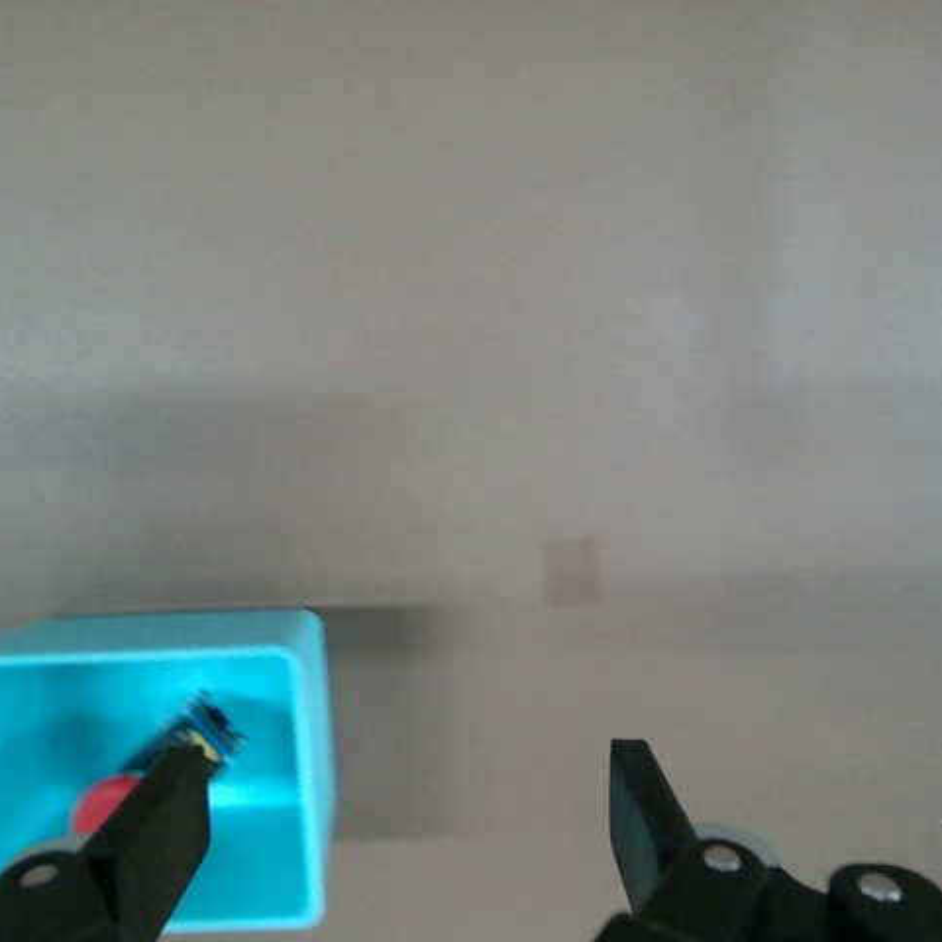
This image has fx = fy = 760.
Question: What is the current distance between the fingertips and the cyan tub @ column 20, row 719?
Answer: Approx. 24.5 centimeters

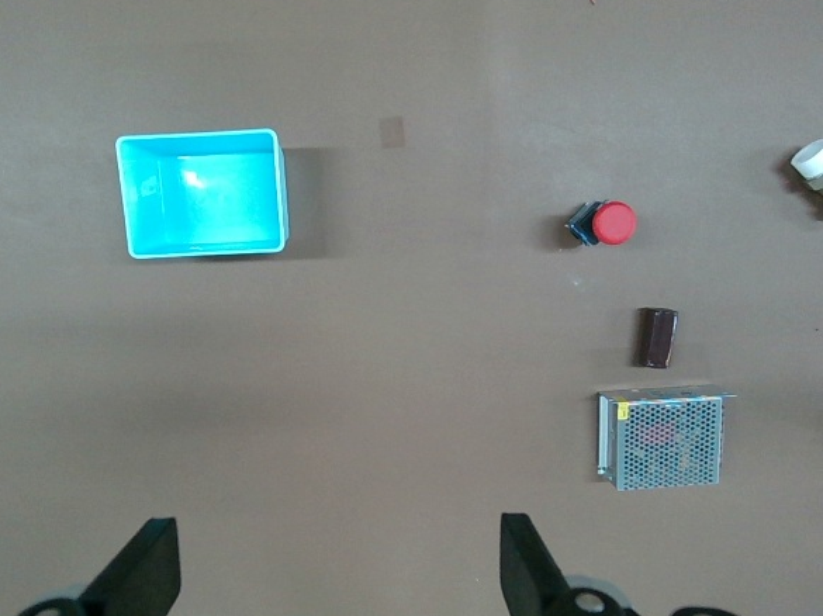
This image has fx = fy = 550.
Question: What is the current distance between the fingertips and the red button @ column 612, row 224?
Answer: Approx. 41.7 centimeters

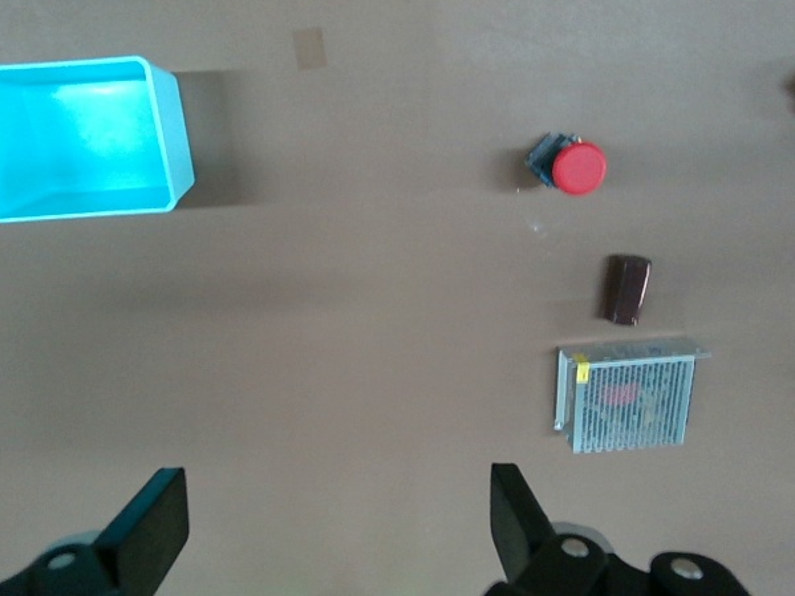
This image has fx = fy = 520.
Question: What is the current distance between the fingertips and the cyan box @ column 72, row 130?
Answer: Approx. 40.8 centimeters

